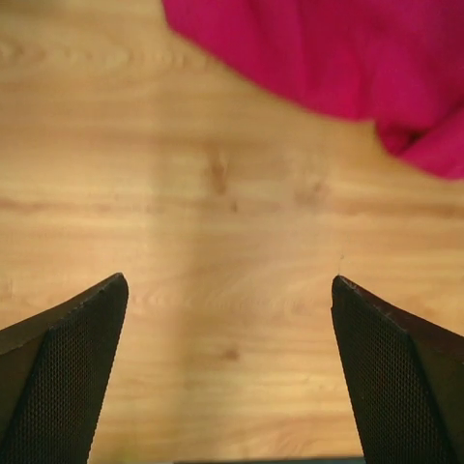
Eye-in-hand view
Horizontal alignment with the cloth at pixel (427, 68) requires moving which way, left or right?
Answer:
Right.
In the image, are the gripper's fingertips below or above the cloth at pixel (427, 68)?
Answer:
Below.
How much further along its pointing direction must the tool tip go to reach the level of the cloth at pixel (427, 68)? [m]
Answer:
0.217 metres.
